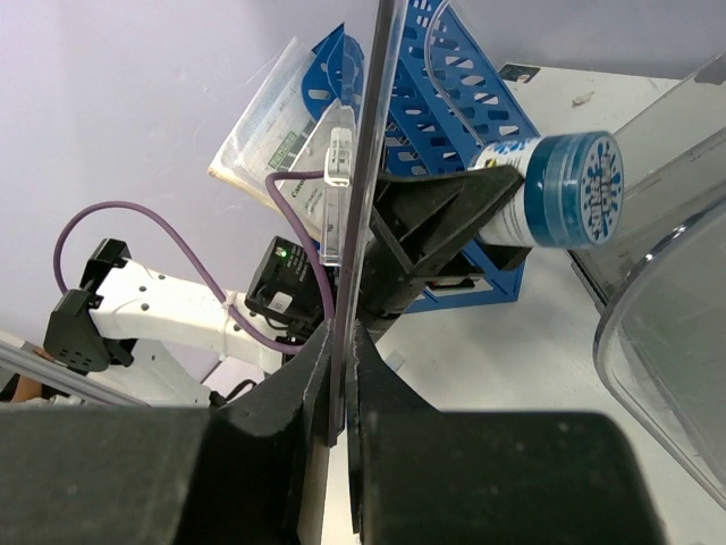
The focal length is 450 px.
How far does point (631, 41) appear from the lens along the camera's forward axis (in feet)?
1.807

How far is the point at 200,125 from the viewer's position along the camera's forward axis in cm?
78.8

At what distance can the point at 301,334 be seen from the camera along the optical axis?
386 mm

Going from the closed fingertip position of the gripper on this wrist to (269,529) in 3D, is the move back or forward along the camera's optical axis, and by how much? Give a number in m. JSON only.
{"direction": "back", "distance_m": 0.096}

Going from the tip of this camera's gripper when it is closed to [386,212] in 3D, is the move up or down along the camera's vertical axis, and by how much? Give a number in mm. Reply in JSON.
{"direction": "up", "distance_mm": 61}

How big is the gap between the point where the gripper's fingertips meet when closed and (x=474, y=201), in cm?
14.0

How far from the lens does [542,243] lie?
0.249 meters

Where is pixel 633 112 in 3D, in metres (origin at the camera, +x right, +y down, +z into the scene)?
(0.337, -0.207, 0.549)

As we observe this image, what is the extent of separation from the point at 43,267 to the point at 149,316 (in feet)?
1.929

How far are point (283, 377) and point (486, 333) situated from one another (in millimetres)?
467

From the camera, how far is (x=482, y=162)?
268 millimetres

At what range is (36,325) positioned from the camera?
0.864 metres

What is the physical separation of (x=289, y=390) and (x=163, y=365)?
1.709 feet

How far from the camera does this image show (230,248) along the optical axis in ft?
2.980

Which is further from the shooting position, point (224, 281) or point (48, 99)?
point (224, 281)

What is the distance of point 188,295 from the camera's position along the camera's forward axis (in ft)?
1.350

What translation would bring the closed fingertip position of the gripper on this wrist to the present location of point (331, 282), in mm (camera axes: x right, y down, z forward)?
(-19, -14, 202)

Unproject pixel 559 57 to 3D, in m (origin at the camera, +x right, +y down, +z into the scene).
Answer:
(0.310, -0.350, 0.695)

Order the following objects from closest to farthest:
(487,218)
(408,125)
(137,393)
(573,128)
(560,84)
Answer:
1. (487,218)
2. (408,125)
3. (137,393)
4. (573,128)
5. (560,84)

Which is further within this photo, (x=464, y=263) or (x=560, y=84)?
(x=560, y=84)

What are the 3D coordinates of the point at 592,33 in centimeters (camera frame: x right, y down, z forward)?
(31.0, -33.2, 59.3)

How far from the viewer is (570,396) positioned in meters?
0.416

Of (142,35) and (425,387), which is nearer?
(425,387)

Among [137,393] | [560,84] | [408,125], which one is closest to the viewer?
[408,125]

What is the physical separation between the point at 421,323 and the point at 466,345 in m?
0.092

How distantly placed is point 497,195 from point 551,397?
26.8cm

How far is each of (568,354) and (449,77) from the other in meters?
0.333
